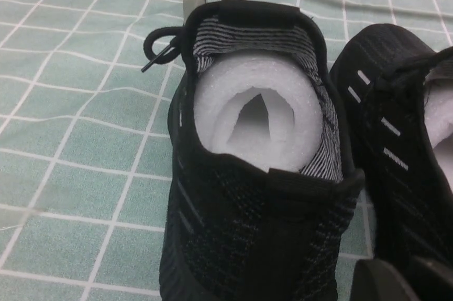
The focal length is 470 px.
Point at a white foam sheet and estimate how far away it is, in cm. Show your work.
Position in the image: (256, 108)
Endpoints: (197, 86), (321, 130)
Apparent size = sqrt((321 - 197)^2 + (130 - 86)^2) = 132 px
Physical size: about 6.7 cm
Depth = focal length * physical size / apparent size = 470 * 6.7 / 132 = 23.9 cm
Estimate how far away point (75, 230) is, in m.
0.27
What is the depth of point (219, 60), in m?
0.24
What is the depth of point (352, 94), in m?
0.30
